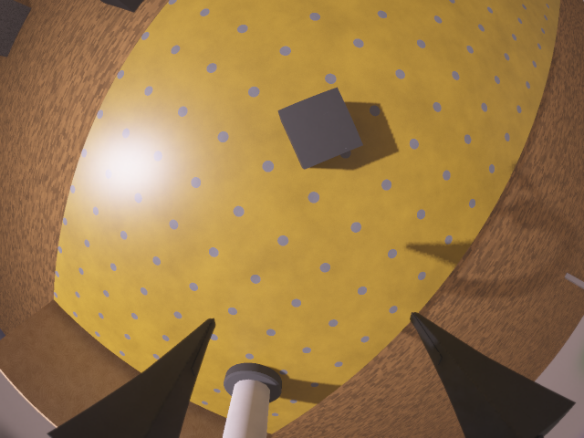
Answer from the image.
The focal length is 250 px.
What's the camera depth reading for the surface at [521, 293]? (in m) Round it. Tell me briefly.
Looks like 1.38 m.
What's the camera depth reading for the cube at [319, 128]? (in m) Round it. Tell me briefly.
Looks like 0.20 m.
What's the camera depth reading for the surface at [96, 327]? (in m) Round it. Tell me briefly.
Looks like 0.32 m.
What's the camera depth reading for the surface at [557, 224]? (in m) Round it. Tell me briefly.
Looks like 1.24 m.
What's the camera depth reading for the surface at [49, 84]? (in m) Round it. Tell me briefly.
Looks like 1.00 m.
